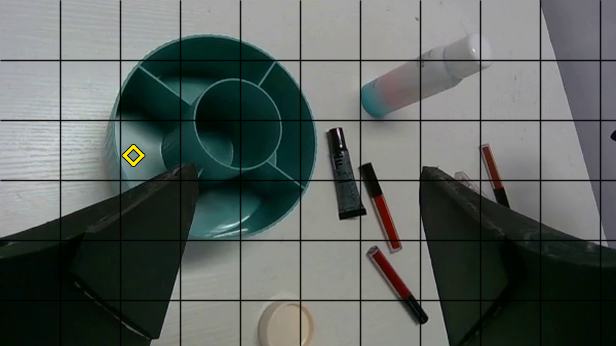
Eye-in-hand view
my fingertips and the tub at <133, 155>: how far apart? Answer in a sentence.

The separation between the fingertips and the tub at <133, 155> measures 22.0 centimeters.

